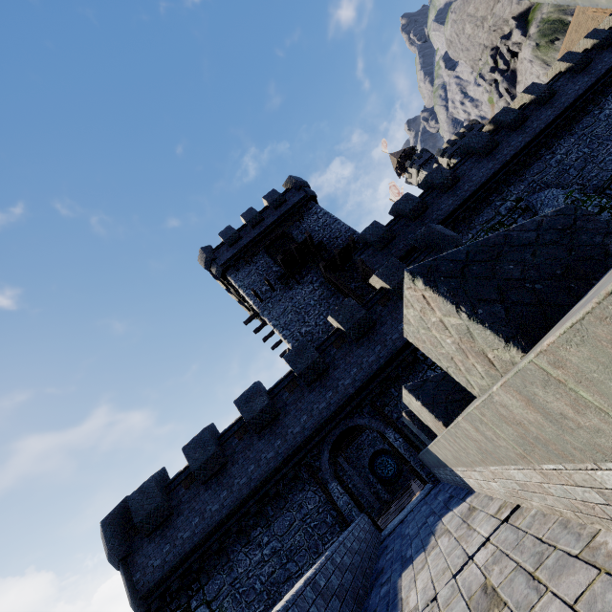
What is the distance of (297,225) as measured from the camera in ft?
84.2

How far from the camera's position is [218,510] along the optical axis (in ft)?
41.2

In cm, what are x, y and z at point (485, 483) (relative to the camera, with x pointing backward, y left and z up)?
(-438, -256, -254)

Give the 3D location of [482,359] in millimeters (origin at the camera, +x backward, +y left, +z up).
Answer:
(-2361, -1361, -410)

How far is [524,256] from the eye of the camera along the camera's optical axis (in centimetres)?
218

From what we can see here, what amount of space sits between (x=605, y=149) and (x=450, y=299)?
86.3 feet

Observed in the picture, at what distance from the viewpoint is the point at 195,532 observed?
40.7 ft

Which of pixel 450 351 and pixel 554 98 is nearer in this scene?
pixel 450 351

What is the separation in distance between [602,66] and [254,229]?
2774 cm

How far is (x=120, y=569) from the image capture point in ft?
41.2

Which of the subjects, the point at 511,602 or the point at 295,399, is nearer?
the point at 511,602

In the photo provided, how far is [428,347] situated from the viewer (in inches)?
123

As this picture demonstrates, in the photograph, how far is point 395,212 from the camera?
20.8 metres

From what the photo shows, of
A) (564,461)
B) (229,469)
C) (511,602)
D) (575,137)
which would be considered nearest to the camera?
(564,461)

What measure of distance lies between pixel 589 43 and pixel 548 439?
35022 mm

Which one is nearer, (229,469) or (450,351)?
(450,351)

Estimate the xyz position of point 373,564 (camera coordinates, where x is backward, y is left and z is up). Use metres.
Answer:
(-8.20, -1.81, -6.93)

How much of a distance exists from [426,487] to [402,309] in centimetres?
761

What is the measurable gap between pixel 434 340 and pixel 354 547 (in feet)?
25.6

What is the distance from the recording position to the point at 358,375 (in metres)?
13.5

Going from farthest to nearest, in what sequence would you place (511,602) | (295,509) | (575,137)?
(575,137) → (295,509) → (511,602)

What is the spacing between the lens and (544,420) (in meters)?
1.64

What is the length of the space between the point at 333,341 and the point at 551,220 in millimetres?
12482
